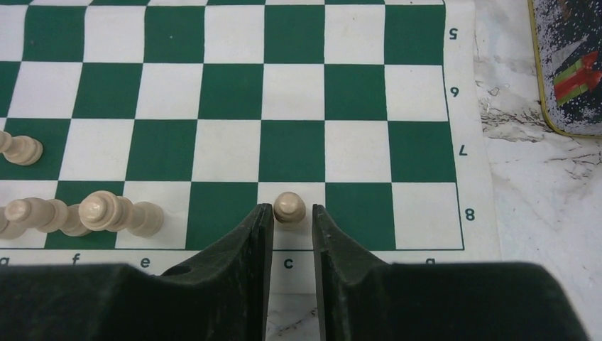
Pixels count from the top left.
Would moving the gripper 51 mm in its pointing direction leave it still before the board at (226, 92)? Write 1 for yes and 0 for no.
1
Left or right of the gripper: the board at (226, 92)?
I'd say left.
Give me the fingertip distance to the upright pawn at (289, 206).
About 0.3 cm from the upright pawn at (289, 206).
